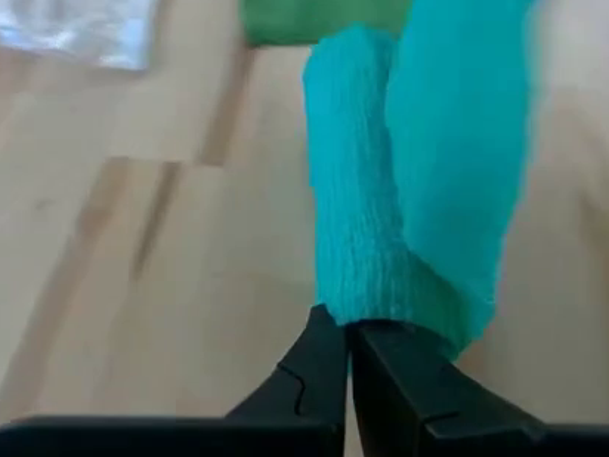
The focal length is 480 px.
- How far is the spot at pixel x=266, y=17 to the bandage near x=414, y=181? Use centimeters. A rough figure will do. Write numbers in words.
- fourteen centimetres
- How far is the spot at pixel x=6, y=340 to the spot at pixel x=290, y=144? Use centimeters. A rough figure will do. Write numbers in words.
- eleven centimetres
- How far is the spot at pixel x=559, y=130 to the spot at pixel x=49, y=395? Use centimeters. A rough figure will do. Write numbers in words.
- nineteen centimetres
